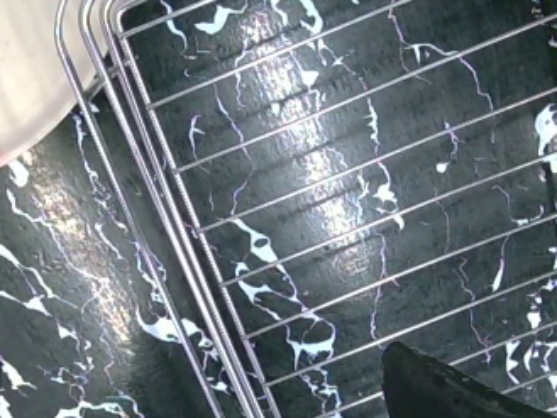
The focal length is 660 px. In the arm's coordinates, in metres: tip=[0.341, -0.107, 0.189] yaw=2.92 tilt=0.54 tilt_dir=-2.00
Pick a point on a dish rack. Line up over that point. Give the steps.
Dish rack: pixel (498, 193)
Going straight down, the gripper lands at: (152, 185)
Offset right in the picture ≈ 0.177 m
Offset up in the picture ≈ -0.007 m
Picture right, in the arm's axes = (cos(yaw), sin(yaw)) = (cos(2.92), sin(2.92)) = (-0.976, 0.220)
Picture up, in the arm's axes = (-sin(yaw), cos(yaw)) = (-0.220, -0.976)
Move = offset right · picture right + offset up · picture up = 0.177 · (-0.976, 0.220) + (-0.007) · (-0.220, -0.976) = (-0.171, 0.046) m
New position = tip + move = (0.341, -0.107) + (-0.171, 0.046) = (0.170, -0.061) m
Distance to move = √((-0.171)² + 0.046²) = 0.177 m
Lined up before the move (within 0.02 m)? 0.177 ≥ 0.02, so no
